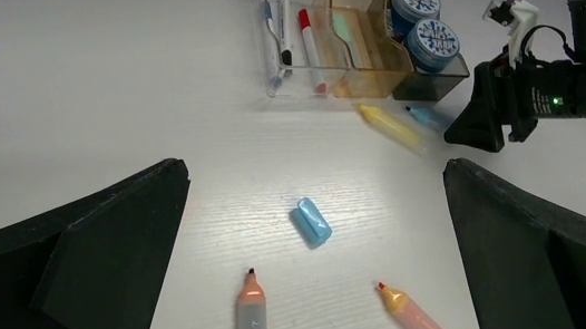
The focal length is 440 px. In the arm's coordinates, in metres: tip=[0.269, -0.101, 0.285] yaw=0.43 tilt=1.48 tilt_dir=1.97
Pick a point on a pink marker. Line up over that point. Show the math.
Pink marker: pixel (304, 23)
Spot straight below the gripper: (215, 309)
Error right in the picture ≈ 0.063 m
Error up in the picture ≈ 0.344 m
Picture right, in the arm's axes = (cos(yaw), sin(yaw)) = (cos(0.43), sin(0.43)) = (0.909, 0.417)
Picture up, in the arm's axes = (-sin(yaw), cos(yaw)) = (-0.417, 0.909)
Move = error right * picture right + error up * picture up = 0.063 * (0.909, 0.417) + 0.344 * (-0.417, 0.909) = (-0.086, 0.339) m
Target = tip + move = (0.269, -0.101) + (-0.086, 0.339) = (0.183, 0.238) m
Length of the move = sqrt((-0.086)^2 + 0.339^2) = 0.350 m
Lined up before the move (within 0.02 m)? 0.350 >= 0.02, so no
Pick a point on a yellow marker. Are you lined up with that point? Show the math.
Yellow marker: pixel (393, 128)
Spot straight below the gripper: (215, 309)
Error right in the picture ≈ 0.179 m
Error up in the picture ≈ 0.211 m
Picture right, in the arm's axes = (cos(yaw), sin(yaw)) = (cos(0.43), sin(0.43)) = (0.909, 0.417)
Picture up, in the arm's axes = (-sin(yaw), cos(yaw)) = (-0.417, 0.909)
Move = error right * picture right + error up * picture up = 0.179 * (0.909, 0.417) + 0.211 * (-0.417, 0.909) = (0.075, 0.266) m
Target = tip + move = (0.269, -0.101) + (0.075, 0.266) = (0.344, 0.165) m
Length of the move = sqrt(0.075^2 + 0.266^2) = 0.276 m
Lined up (within 0.02 m)? 0.276 >= 0.02, so no
